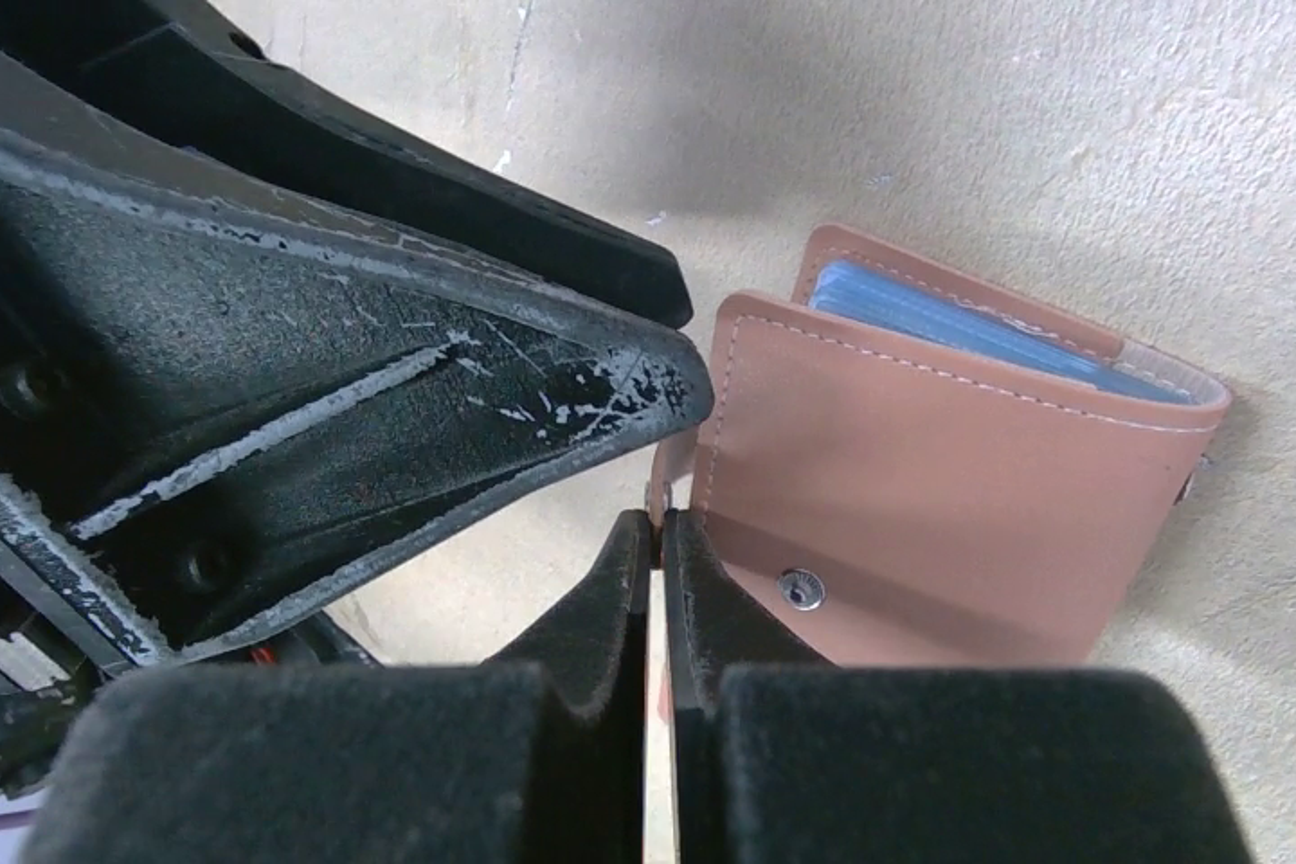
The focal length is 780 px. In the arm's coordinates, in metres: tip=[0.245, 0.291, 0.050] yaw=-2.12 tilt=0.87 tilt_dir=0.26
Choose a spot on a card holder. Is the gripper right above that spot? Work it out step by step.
Card holder: pixel (940, 481)
Going straight down, the gripper lands at: (780, 464)
Offset right in the image ≈ 0.047 m
Offset up in the image ≈ 0.016 m (measured parallel to the ground, though from here the point appears below the landing spot)
Image right, in the arm's axes = (cos(yaw), sin(yaw)) = (cos(-2.12), sin(-2.12)) = (-0.522, -0.853)
Image up, in the arm's axes = (-sin(yaw), cos(yaw)) = (0.853, -0.522)
Move = offset right × image right + offset up × image up = 0.047 × (-0.522, -0.853) + 0.016 × (0.853, -0.522) = (-0.011, -0.048) m
Goal = tip + move = (0.245, 0.291) + (-0.011, -0.048) = (0.234, 0.243) m
Distance to move = √((-0.011)² + (-0.048)²) = 0.049 m
Lined up (within 0.02 m)? 0.049 ≥ 0.02, so no
